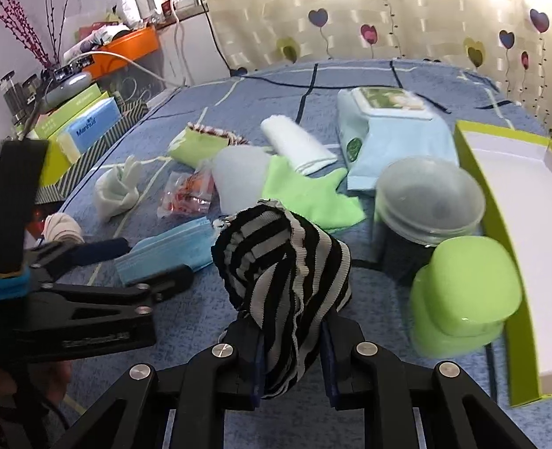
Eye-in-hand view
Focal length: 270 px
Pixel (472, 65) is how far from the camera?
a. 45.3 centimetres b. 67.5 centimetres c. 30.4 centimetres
a.
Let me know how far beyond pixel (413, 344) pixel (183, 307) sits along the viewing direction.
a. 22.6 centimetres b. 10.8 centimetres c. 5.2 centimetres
c.
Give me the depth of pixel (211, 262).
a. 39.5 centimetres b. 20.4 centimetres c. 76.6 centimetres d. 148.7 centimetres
b.
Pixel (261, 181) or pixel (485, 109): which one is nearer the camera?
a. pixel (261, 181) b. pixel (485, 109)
a.
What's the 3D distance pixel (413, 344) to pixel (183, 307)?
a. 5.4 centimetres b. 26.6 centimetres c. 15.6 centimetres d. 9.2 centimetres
c.
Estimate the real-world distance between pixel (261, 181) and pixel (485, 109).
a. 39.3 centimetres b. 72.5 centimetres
a.
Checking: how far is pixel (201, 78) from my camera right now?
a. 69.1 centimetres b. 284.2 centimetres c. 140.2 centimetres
a.
